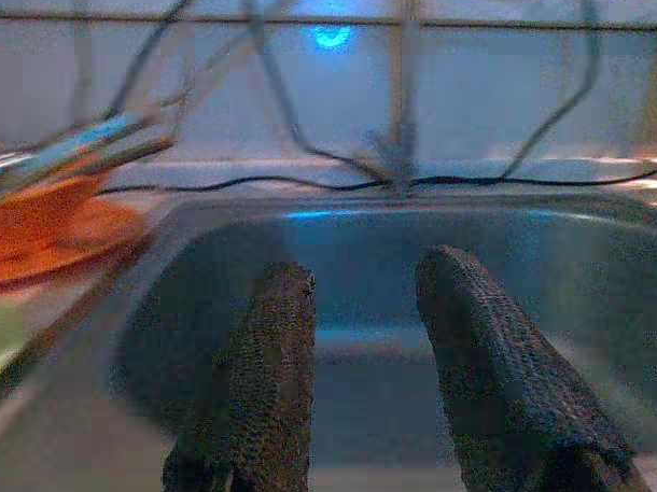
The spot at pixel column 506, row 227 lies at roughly 494 mm from the camera.
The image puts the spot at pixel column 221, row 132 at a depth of 529 mm.
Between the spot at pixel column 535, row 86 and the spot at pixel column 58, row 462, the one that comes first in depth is the spot at pixel column 58, row 462.
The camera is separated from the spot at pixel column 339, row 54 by 503 mm.
